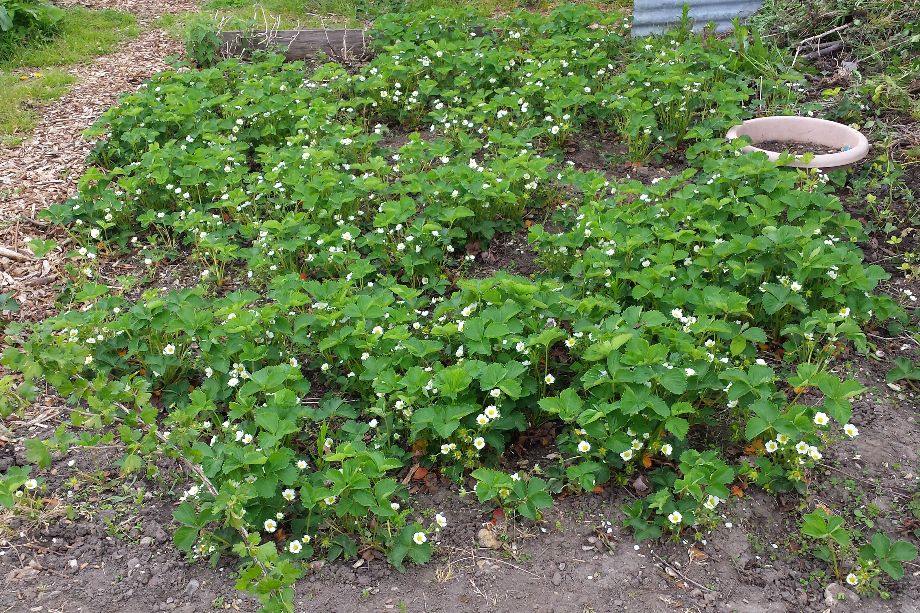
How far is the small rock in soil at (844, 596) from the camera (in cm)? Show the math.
Endpoints: (824, 597), (859, 597)
True span ≈ 11.8 cm
Apparent span = 859 - 824 = 35 px
Focal length ≈ 670 px
Distance = focal length × true span / apparent span = 670 × 11.8 / 35 = 225.9 cm
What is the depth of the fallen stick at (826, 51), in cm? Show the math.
Endpoints: (802, 56), (844, 41)
True span ≈ 36.4 cm
Apparent span = √((844 - 802)² + (56 - 41)²) = 45 px
Distance = focal length × true span / apparent span = 670 × 36.4 / 45 = 542.0 cm
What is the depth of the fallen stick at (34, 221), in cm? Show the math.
Endpoints: (19, 214), (46, 227)
True span ≈ 20.1 cm
Apparent span = √((46 - 19)² + (227 - 214)²) = 30 px
Distance = focal length × true span / apparent span = 670 × 20.1 / 30 = 448.9 cm
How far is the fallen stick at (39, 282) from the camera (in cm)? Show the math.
Endpoints: (21, 286), (60, 276)
True span ≈ 24.4 cm
Apparent span = √((60 - 21)² + (286 - 276)²) = 40 px
Distance = focal length × true span / apparent span = 670 × 24.4 / 40 = 408.7 cm
